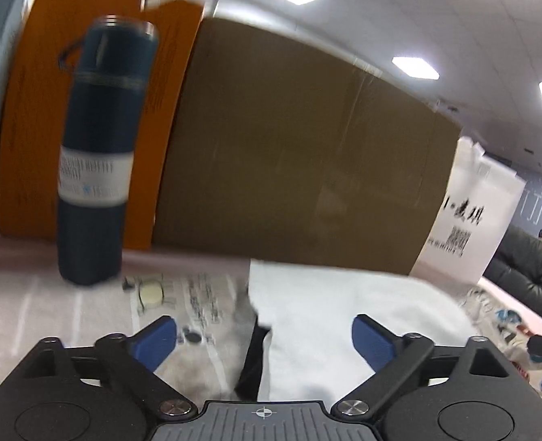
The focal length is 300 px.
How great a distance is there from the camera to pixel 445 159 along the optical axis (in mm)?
421

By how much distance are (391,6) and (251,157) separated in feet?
10.819

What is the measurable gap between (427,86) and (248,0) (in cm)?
323.9

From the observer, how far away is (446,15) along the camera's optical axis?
6.804 feet

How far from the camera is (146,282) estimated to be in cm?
25.1

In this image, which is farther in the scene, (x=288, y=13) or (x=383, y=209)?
(x=288, y=13)

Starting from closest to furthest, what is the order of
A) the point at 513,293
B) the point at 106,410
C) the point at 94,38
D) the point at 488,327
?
the point at 106,410
the point at 94,38
the point at 488,327
the point at 513,293

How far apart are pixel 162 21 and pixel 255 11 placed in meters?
4.142

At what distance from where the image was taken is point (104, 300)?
0.211 metres

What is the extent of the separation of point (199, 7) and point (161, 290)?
287 mm

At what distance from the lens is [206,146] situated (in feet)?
1.052

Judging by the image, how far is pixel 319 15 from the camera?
3.290 metres

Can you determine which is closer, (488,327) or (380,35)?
(488,327)

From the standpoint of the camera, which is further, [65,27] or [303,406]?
[65,27]

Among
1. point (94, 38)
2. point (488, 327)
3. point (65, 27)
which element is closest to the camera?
point (94, 38)

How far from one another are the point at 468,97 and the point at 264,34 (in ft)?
16.944

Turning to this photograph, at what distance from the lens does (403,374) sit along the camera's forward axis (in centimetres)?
7.0

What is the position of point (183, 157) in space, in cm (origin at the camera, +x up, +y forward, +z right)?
(7.0, 31.7, -9.5)

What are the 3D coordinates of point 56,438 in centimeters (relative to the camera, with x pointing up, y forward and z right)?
(-4.3, 3.7, -4.4)

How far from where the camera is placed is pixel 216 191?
343 millimetres

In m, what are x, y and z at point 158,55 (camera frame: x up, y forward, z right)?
(0.168, 0.258, -0.112)

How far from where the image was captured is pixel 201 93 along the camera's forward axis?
299 mm

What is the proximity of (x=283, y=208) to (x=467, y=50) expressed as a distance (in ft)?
12.133
